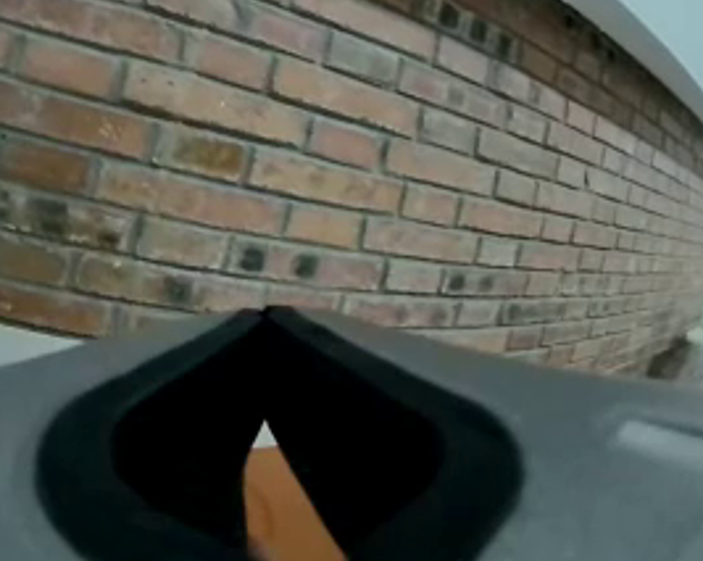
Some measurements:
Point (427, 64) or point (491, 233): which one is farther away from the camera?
point (491, 233)

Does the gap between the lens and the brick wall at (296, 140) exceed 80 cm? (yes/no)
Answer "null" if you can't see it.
No

